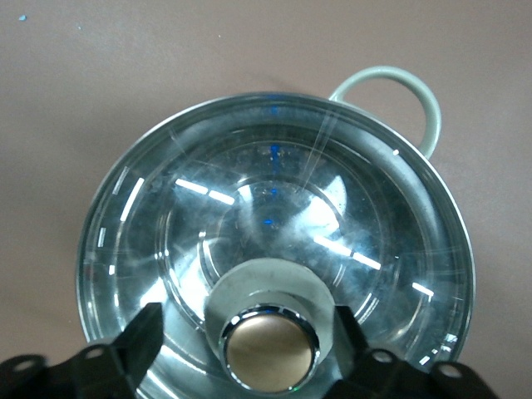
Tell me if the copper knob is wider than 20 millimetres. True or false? true
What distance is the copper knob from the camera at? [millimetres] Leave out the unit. 134
